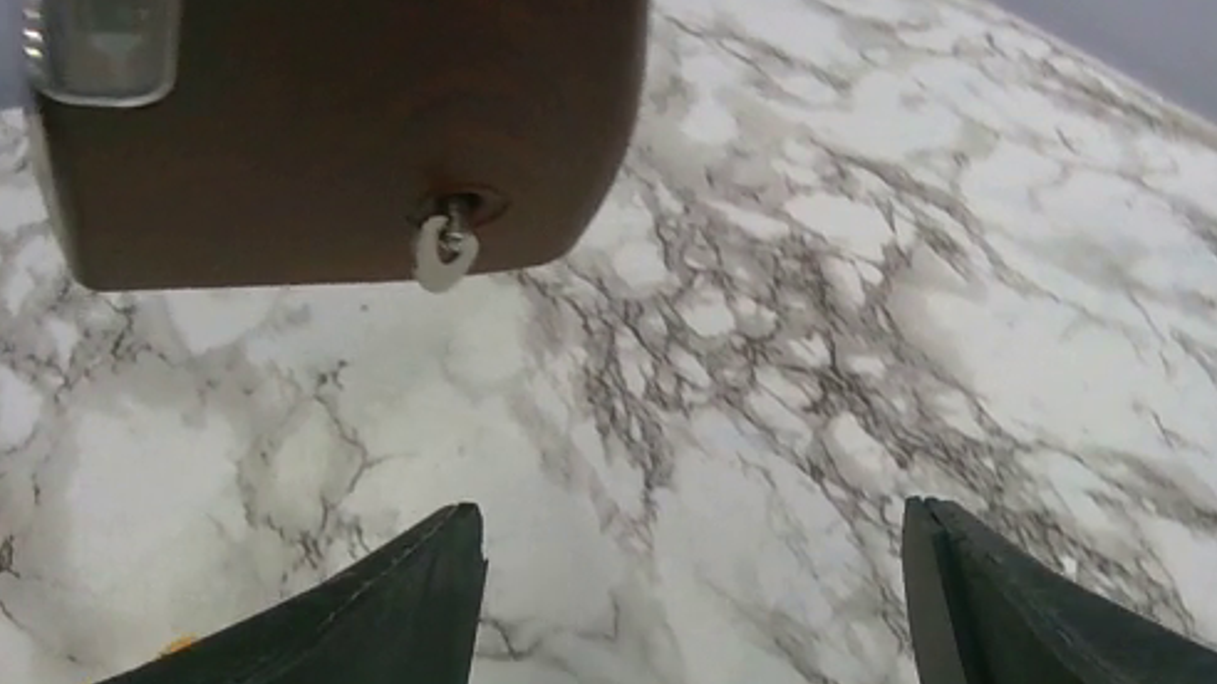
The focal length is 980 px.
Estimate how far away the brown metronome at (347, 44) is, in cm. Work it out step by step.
True span ≈ 8.2 cm
Endpoints: (26, 44), (643, 44)
Span in the image = 643 - 26 = 617 px
Distance = focal length * true span / span in the image = 980 * 8.2 / 617 = 13.0 cm
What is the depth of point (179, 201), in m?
0.155
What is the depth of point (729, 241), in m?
0.447
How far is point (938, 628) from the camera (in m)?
0.128
